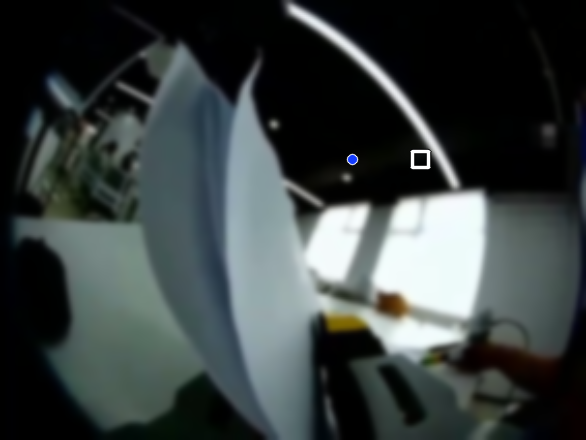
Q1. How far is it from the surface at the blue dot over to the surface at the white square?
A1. about 1.18 m

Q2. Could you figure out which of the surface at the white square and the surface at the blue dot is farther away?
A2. the surface at the blue dot

